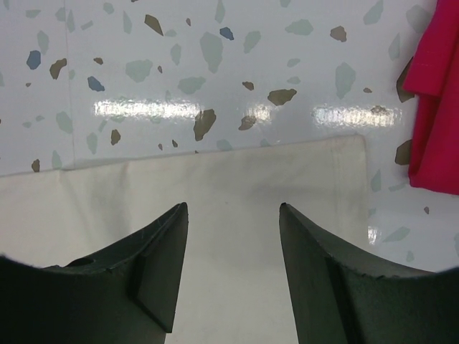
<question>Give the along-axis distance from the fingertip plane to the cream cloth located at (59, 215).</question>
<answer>4.9 centimeters</answer>
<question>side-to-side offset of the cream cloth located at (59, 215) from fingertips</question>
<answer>15.3 centimeters left</answer>
